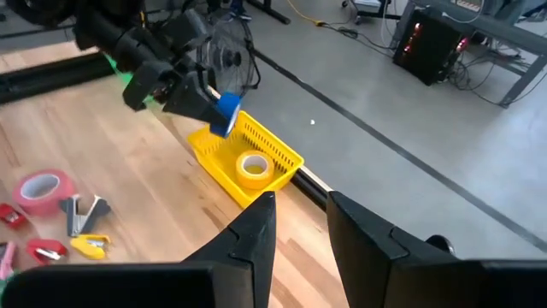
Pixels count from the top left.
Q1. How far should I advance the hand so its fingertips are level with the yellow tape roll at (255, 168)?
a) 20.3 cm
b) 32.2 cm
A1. b) 32.2 cm

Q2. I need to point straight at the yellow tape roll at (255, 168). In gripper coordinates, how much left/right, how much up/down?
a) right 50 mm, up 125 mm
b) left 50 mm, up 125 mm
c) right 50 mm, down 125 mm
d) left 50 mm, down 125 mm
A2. d) left 50 mm, down 125 mm

